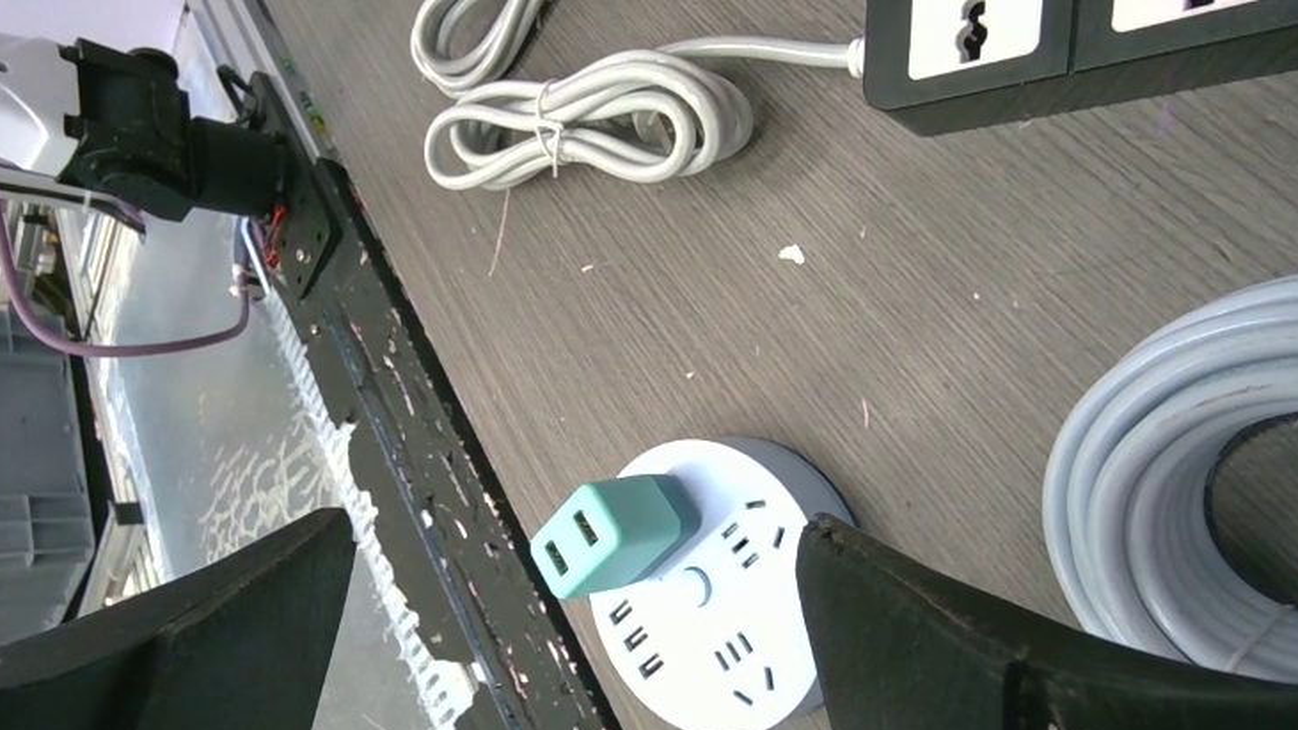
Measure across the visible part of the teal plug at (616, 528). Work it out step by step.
Actual size ≈ 5.9 cm
Edges: (541, 575), (682, 488)
Size in pixels = √((682 − 541)² + (575 − 488)²) = 166 px
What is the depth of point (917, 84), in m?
0.218
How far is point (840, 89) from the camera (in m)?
0.267
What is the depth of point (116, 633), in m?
0.085
